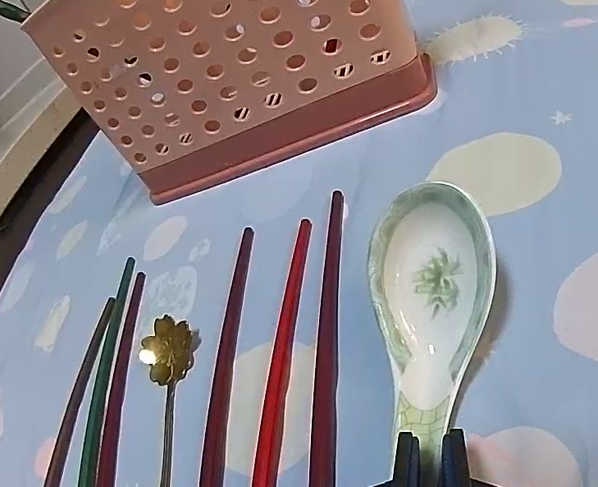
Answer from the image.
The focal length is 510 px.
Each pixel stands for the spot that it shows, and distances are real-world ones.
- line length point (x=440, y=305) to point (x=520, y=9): 24.1 centimeters.
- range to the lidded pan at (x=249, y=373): Not in frame.
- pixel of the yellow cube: Not in this picture.
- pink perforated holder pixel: (x=233, y=50)
